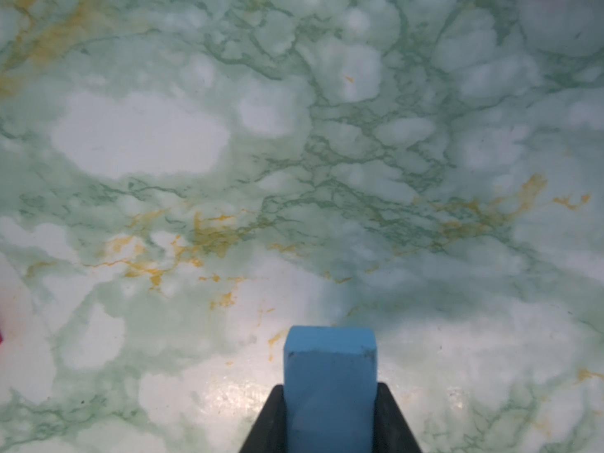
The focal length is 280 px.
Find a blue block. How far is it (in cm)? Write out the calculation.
Position in the image: (329, 355)
Endpoints: (285, 398), (374, 398)
Size in pixels = 374 - 285 = 89 px
True size ≈ 2.5 cm
Depth = focal length * true size / size in pixels = 280 * 2.5 / 89 = 7.9 cm
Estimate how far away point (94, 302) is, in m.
0.139
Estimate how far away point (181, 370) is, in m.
0.138
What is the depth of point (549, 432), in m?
0.126
